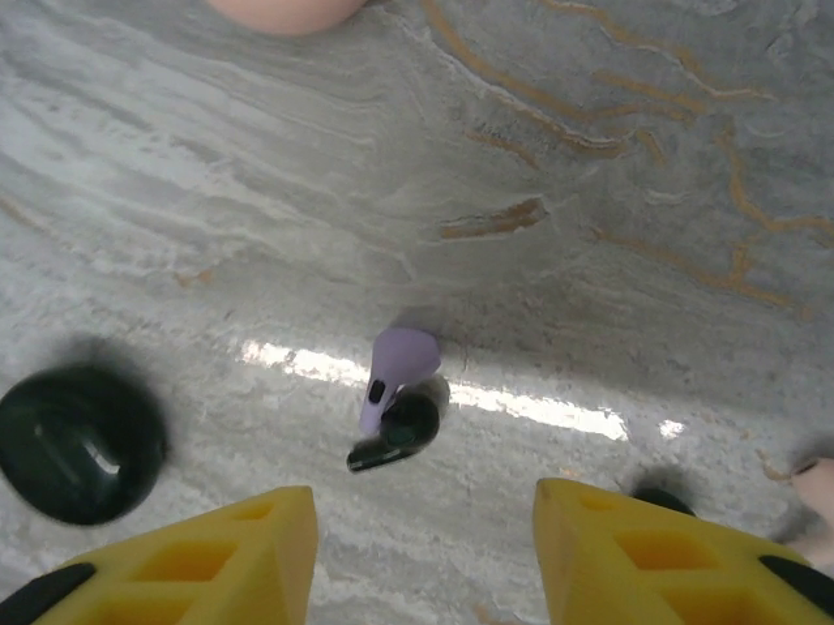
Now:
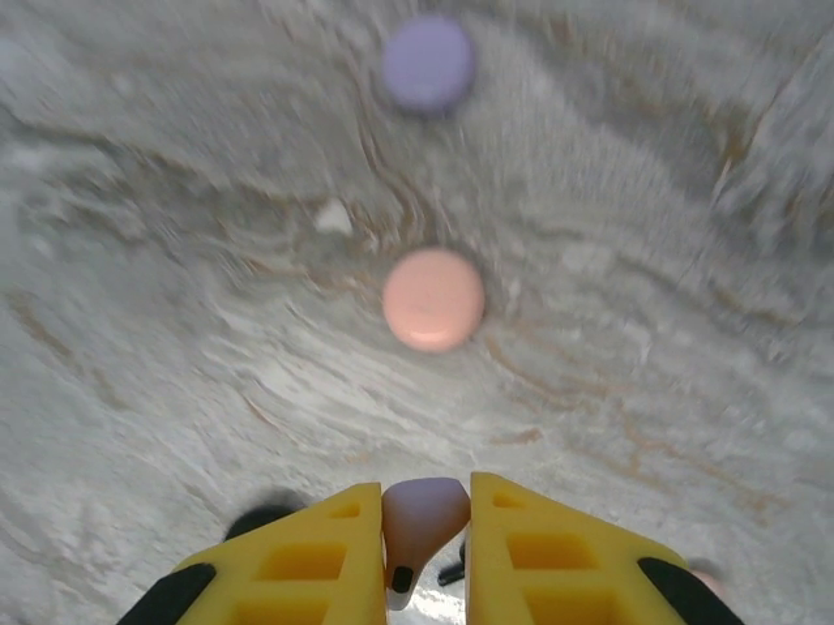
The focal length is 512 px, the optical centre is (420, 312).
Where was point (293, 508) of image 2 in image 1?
[112, 365]
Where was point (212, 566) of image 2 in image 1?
on the gripper
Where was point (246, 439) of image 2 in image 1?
[4, 255]
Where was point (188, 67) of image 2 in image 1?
out of view
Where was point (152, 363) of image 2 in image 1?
out of view
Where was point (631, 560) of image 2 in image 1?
on the gripper
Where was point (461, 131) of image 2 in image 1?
out of view
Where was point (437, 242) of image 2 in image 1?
out of view
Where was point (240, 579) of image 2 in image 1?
on the gripper
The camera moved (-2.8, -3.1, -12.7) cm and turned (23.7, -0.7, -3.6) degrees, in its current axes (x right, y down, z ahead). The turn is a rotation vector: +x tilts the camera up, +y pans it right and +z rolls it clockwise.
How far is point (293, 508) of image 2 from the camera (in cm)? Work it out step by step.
Same point in image 1: (112, 365)
Lens distortion: small
With the camera's turn undone = (112, 365) rotated by (-23.7, 0.7, 3.6) degrees = (70, 578)
Shift in x = 70 - 293 = -223 px
Pixels from centre = 70 - 420 = -350 px
Depth = (focal length · move right - pixels from centre · move ahead) / shift = (512 · (-2.8) - (-350) · (-12.7)) / (-223) = (-1433.6 - 4445) / (-223) = -5878.6 / (-223) = 26.4 cm
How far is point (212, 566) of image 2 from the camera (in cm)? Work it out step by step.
Same point in image 1: it moves with the camera, so can't triangulate
Depth by eye ≈ 6.3 cm
